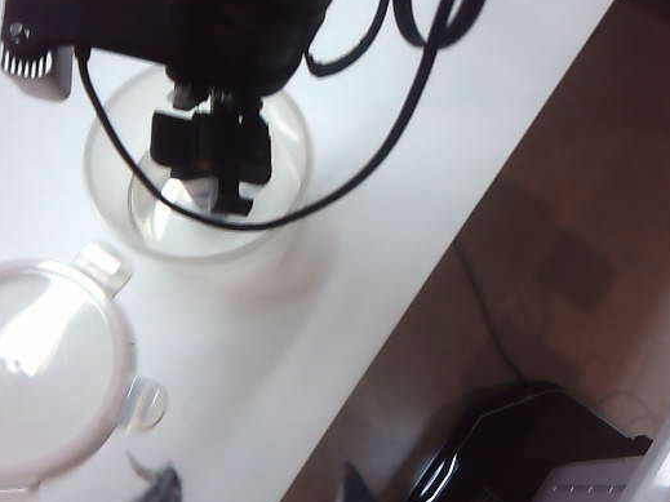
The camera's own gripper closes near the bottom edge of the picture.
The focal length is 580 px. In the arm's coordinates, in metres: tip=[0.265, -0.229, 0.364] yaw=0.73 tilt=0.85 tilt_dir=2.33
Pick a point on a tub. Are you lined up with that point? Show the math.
Tub: pixel (181, 236)
Going straight down, the gripper lands at: (323, 467)
Error right in the image: about -0.108 m
Error up in the image: about 0.169 m
Image right, in the arm's axes = (cos(yaw), sin(yaw)) = (cos(0.73), sin(0.73)) = (0.745, 0.667)
Image up, in the arm's axes = (-sin(yaw), cos(yaw)) = (-0.667, 0.745)
Move = error right * image right + error up * image up = -0.108 * (0.745, 0.667) + 0.169 * (-0.667, 0.745) = (-0.193, 0.054) m
Goal = tip + move = (0.265, -0.229) + (-0.193, 0.054) = (0.072, -0.175) m
Distance to move = sqrt((-0.193)^2 + 0.054^2) = 0.200 m
Lined up (within 0.02 m)? 0.200 >= 0.02, so no
